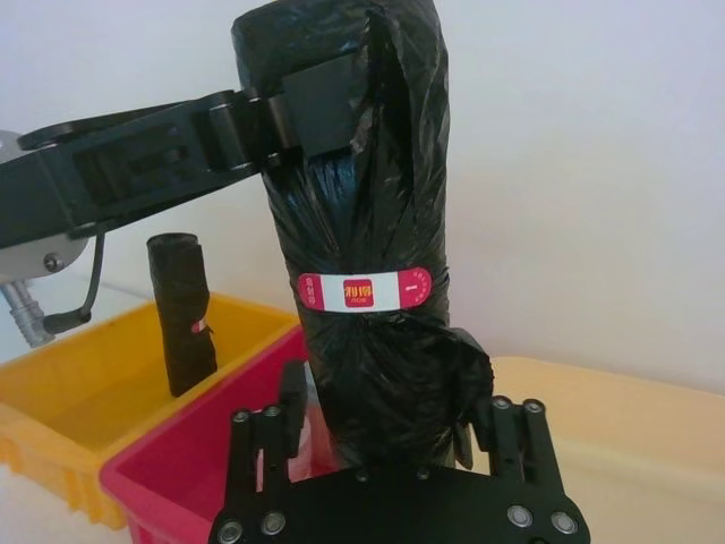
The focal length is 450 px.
1. Report the depth value at the point at column 394, row 212. Give it in mm.
109 mm or so.
2. How far off is the point at column 392, row 270 from whoever took this picture, in mm?
Looks like 115 mm.
3. Is the camera closer to the point at column 474, row 16 than to the point at column 54, row 442? Yes or no?
no
